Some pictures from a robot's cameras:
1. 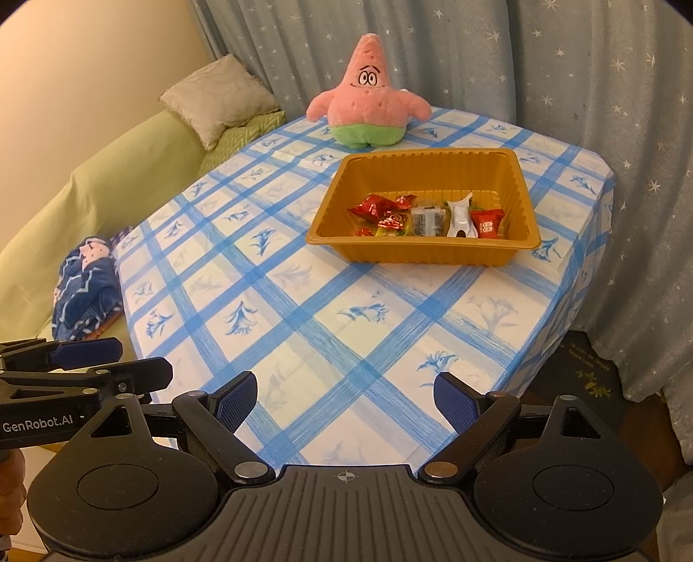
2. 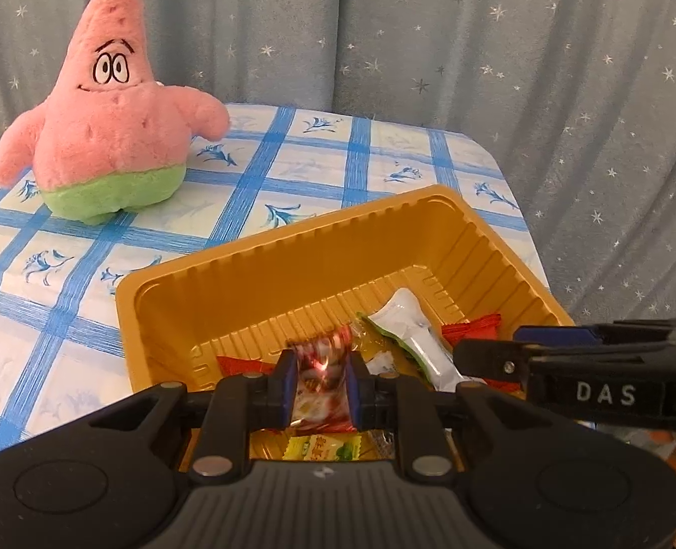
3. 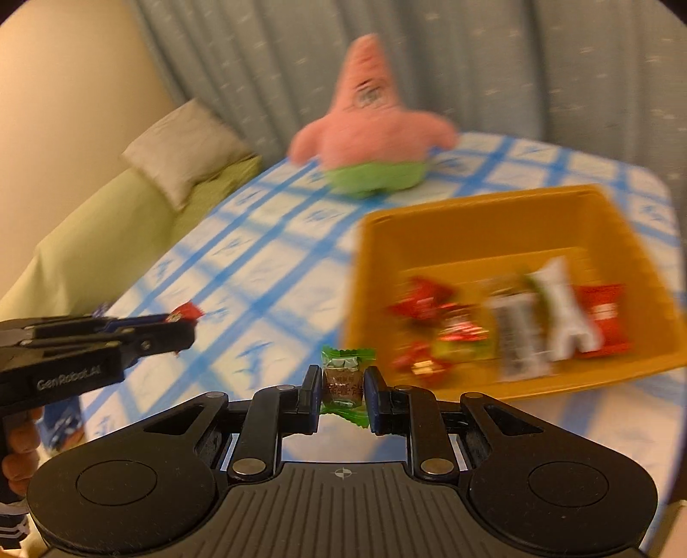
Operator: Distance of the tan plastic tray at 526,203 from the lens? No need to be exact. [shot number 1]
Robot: Approx. 0.34 m.
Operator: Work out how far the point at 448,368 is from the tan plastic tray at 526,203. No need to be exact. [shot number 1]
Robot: Approx. 0.22 m.
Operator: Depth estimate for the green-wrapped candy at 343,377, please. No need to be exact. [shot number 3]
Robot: Approx. 0.14 m.
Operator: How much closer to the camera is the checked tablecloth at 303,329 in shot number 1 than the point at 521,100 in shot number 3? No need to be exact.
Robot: 0.06 m.
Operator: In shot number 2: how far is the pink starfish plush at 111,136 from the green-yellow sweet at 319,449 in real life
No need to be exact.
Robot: Approx. 0.29 m.
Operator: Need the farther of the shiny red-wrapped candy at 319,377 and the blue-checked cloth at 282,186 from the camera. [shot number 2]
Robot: The blue-checked cloth.
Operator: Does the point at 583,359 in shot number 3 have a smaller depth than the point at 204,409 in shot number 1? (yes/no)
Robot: No.
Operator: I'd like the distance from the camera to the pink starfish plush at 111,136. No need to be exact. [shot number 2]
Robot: Approx. 0.25 m.
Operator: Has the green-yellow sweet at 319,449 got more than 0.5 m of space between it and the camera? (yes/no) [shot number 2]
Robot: No.
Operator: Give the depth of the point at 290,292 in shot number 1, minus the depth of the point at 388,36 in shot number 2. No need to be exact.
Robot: -0.09 m.
